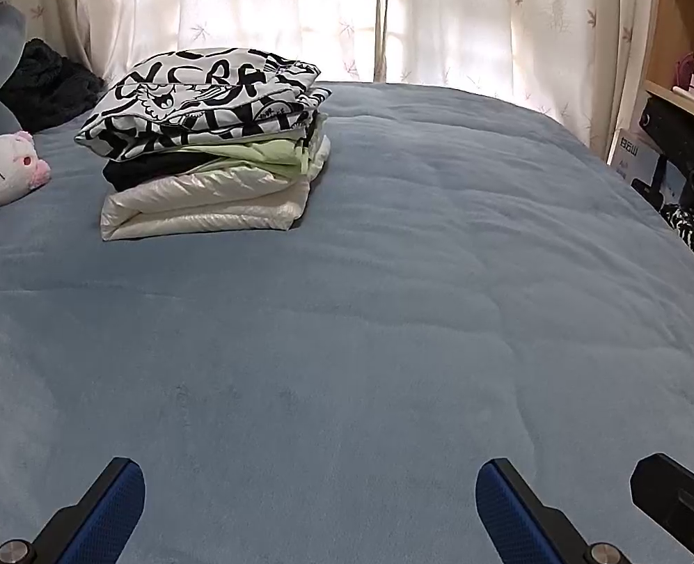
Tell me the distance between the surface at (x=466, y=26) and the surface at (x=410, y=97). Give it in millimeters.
It's about 345 millimeters.

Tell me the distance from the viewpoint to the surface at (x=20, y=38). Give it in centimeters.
Around 64.0 centimeters.

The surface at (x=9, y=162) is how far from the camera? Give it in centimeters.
Roughly 60.6 centimeters.

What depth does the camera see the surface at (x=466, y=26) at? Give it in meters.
Depth: 1.150 meters.

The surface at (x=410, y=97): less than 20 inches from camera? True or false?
False

